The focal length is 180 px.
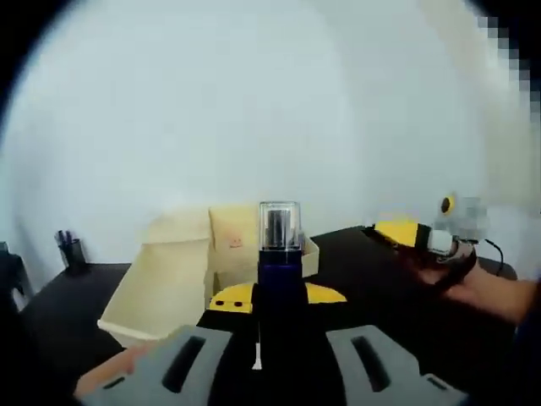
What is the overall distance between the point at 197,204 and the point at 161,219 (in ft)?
0.452

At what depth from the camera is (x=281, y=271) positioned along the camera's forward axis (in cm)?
10.3

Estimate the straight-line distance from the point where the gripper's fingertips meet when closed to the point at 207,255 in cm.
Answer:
16.6

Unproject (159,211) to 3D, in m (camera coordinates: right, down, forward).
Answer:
(-0.319, 0.020, 0.427)

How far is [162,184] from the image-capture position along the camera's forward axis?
0.425 metres

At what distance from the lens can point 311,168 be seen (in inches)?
23.47

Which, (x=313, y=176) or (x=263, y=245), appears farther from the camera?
(x=313, y=176)

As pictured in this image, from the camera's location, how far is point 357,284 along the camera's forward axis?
0.306 meters

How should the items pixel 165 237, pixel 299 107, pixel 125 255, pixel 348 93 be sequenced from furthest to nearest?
pixel 348 93 → pixel 299 107 → pixel 125 255 → pixel 165 237

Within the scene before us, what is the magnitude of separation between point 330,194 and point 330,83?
0.465m

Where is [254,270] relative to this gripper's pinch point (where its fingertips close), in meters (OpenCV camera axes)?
(-0.034, 0.075, 0.197)

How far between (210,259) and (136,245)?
1.112ft

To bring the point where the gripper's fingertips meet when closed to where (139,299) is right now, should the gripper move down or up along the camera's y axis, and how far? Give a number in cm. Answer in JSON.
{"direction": "down", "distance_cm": 6.4}

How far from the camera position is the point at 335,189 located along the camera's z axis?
2.116 ft

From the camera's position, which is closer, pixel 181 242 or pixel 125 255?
pixel 181 242

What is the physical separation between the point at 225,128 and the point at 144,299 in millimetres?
465

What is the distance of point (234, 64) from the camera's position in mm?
450

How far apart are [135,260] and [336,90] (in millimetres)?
838

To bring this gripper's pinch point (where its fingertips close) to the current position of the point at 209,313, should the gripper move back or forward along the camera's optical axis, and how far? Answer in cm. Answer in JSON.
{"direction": "back", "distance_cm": 5.3}

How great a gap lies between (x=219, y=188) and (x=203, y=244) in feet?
0.778

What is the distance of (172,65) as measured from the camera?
37.4 cm

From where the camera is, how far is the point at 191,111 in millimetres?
429

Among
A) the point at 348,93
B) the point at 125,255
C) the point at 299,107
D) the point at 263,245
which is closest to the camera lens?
the point at 263,245

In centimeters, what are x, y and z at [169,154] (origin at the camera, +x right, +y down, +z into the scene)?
(-28.8, -13.7, 42.2)

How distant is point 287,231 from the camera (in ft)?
0.360

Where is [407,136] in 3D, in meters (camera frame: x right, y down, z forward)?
(0.448, -0.224, 0.439)

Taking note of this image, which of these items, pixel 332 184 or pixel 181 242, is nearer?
pixel 181 242
